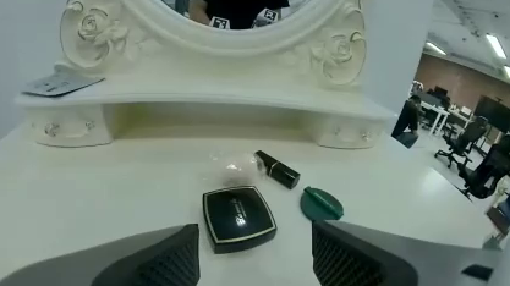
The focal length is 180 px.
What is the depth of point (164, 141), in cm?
30.0
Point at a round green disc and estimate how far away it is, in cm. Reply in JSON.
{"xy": [323, 204], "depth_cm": 21.0}
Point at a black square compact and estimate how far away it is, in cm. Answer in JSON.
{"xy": [236, 219], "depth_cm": 16.9}
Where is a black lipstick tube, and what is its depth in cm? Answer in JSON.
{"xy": [279, 170], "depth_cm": 25.0}
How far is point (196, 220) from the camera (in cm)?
18.1
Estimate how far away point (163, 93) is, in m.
0.245
